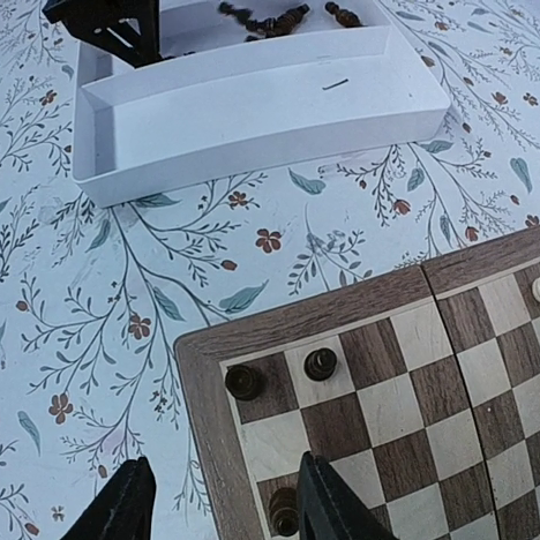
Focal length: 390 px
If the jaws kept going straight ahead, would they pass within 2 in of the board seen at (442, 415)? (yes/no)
No.

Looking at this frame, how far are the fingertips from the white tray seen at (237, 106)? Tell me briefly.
10.3 in, roughly.

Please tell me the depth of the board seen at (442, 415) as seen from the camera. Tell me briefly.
Estimated at 6.7 in.

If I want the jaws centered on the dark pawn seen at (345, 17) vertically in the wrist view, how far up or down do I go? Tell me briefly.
Around 6.9 in up, I think.

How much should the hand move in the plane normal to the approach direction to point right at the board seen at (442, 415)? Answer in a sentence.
Aligning the claw with the board seen at (442, 415) in the end effector's frame takes 4.5 in right and 2.0 in down.

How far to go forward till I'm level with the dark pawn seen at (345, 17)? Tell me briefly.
Close to 12.0 in.

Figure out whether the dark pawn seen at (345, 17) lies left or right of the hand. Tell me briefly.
Right!

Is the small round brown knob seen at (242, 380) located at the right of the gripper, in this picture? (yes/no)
Yes.

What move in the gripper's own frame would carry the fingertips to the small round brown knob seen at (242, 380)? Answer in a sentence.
Move 0.4 in right, 1.3 in down and 3.1 in forward.

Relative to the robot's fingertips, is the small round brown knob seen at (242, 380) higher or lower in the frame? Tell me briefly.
In the frame, the small round brown knob seen at (242, 380) appears higher than the robot's fingertips.

